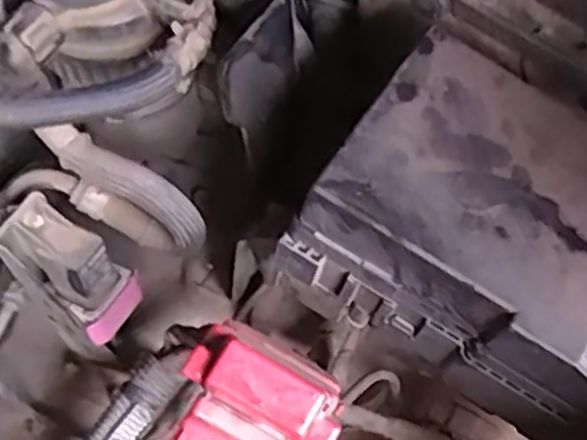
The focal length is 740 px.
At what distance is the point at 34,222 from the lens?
1.652ft

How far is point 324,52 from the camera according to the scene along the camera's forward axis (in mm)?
532

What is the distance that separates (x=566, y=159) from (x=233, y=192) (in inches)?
10.85

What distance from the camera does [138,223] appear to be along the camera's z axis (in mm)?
520

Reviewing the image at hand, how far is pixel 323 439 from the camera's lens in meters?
0.355

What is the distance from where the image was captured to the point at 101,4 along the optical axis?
0.457 meters

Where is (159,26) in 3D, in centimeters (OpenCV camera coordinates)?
(-7.6, -11.0, 47.7)

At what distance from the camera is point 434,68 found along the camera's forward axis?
407 mm

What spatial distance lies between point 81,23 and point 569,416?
0.346 meters

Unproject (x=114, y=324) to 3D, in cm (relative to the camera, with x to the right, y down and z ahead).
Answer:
(-12.5, 7.6, 53.5)

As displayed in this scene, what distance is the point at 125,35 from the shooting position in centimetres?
47.0

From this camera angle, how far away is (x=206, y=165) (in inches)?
24.15

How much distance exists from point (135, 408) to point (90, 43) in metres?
0.232

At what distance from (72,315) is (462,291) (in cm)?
29.8

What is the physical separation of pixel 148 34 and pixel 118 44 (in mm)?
19

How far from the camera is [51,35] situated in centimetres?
44.8

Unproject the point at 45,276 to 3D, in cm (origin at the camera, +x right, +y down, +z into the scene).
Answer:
(-17.0, 4.2, 53.7)
